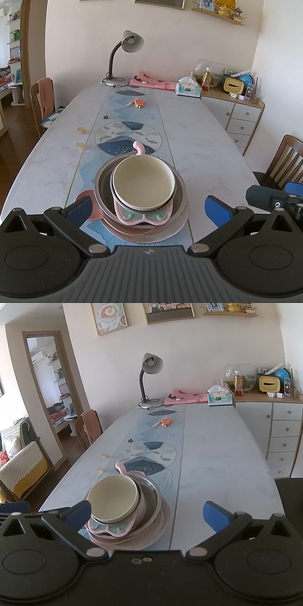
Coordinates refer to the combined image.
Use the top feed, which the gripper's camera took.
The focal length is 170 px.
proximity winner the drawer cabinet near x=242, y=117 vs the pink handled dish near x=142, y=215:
the pink handled dish
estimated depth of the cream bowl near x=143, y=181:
32.9cm
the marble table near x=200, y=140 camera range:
69.6cm
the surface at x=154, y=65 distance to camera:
133.5cm
